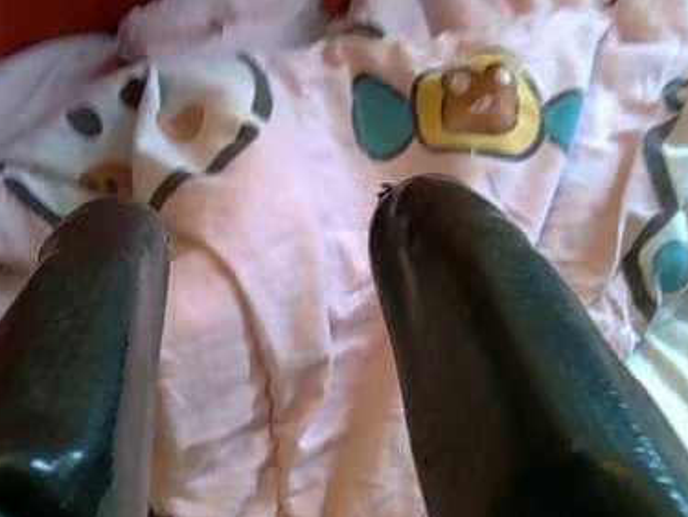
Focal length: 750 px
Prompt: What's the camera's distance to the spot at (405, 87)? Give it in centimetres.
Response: I'd estimate 42.2 cm.

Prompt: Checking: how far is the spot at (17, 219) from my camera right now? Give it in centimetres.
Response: That's 35.4 cm.

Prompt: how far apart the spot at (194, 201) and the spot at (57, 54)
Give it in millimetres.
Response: About 235 mm apart.

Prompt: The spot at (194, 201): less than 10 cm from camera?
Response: No

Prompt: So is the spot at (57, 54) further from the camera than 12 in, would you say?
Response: Yes

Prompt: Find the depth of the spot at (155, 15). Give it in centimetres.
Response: 46.8 cm, roughly.

